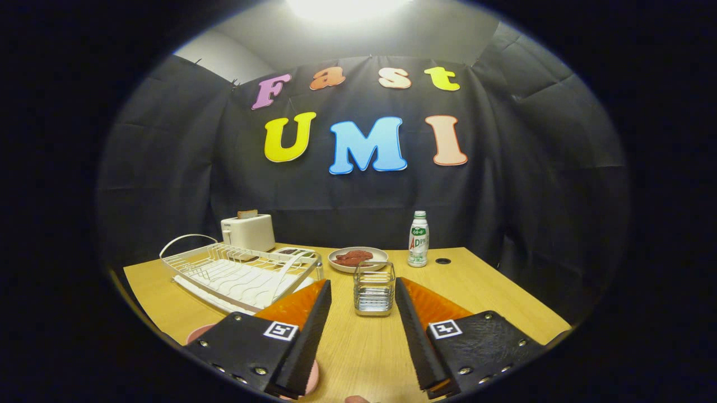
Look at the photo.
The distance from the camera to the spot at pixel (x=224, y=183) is 81 cm.
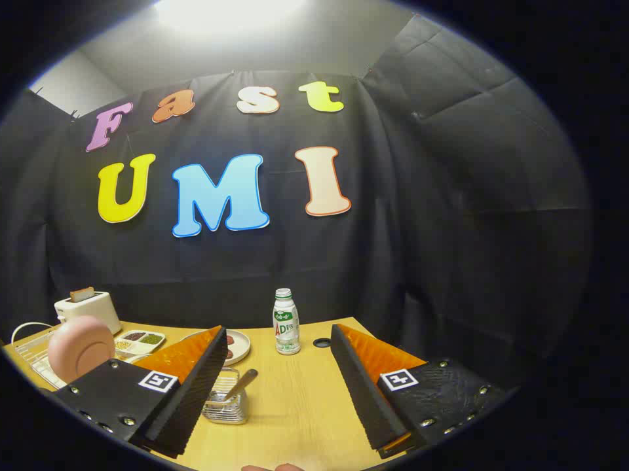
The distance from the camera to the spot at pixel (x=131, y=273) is 54 cm.
